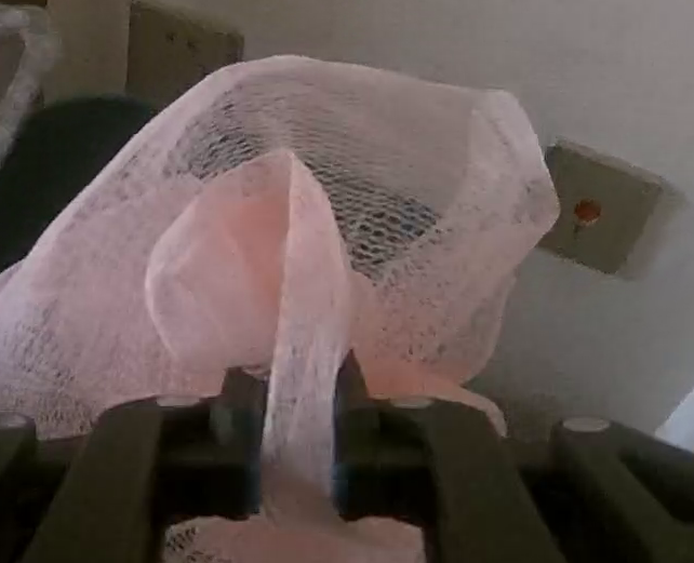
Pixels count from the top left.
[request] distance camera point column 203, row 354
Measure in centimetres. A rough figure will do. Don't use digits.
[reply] Thirteen centimetres.
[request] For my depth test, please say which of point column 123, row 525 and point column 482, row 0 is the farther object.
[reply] Point column 482, row 0.
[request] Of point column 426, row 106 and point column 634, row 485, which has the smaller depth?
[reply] Point column 634, row 485.
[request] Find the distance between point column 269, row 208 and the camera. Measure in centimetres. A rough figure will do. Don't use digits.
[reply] Thirteen centimetres.
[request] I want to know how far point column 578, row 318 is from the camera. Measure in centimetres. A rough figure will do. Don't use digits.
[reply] Fifty-five centimetres.
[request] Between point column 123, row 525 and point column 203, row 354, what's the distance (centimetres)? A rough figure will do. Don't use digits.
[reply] Six centimetres.
